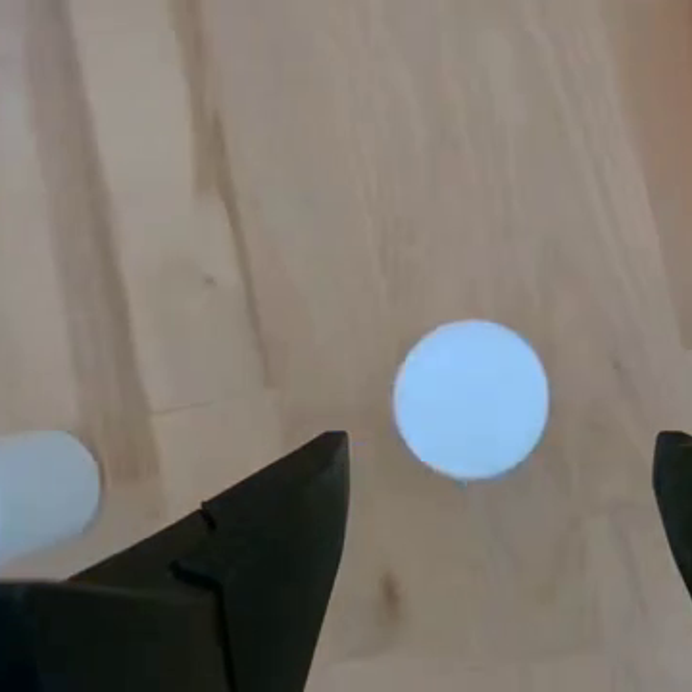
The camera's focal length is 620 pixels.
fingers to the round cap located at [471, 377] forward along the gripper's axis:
1.6 inches
